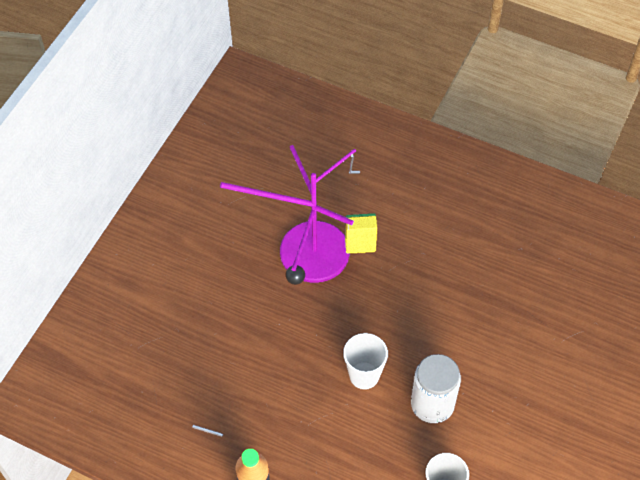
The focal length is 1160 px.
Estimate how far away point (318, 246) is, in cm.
250.5
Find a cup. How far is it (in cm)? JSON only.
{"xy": [365, 359], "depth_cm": 236.3}
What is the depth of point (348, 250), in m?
2.41
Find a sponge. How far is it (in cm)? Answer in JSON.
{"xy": [361, 233], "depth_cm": 235.7}
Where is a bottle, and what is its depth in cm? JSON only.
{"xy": [252, 466], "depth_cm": 208.5}
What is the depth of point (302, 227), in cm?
253.0
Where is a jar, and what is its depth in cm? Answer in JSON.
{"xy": [435, 388], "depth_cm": 218.6}
